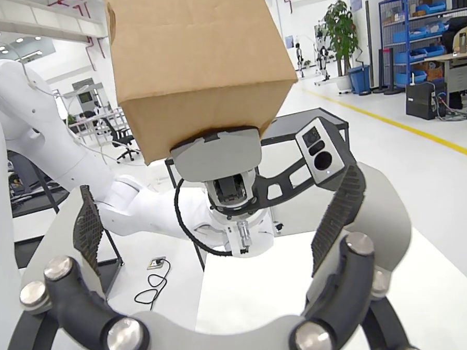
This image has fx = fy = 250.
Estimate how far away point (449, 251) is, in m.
1.294
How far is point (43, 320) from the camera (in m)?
0.068
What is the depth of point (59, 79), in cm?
583.6
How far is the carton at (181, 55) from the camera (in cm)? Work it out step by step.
Real span ≈ 7.8 cm
Edges: (114, 72), (278, 31)
Span in pixels = √((278 - 114)² + (72 - 31)²) = 169 px
Distance = focal length × real span / span in pixels = 250 × 7.8 / 169 = 11.5 cm
